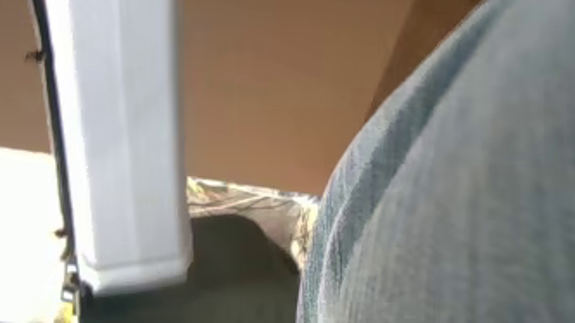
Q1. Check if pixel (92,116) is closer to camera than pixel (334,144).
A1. Yes

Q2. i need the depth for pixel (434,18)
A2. 831 mm, roughly.

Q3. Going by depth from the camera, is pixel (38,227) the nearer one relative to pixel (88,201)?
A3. No

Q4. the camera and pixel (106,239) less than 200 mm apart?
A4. No

